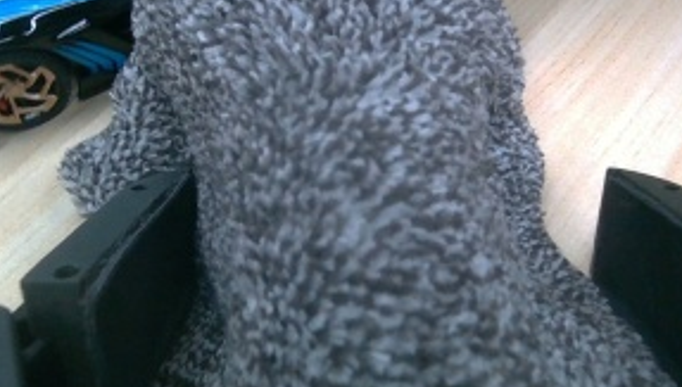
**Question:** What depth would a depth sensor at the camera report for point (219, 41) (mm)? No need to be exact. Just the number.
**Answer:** 61

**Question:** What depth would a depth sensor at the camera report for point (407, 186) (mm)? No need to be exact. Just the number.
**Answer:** 48

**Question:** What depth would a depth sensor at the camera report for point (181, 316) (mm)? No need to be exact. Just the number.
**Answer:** 82

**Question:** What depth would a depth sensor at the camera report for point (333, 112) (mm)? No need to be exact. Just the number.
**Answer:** 52

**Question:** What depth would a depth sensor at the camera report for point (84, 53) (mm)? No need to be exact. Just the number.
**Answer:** 112

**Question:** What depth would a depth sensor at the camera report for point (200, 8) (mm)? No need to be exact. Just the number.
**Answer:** 65

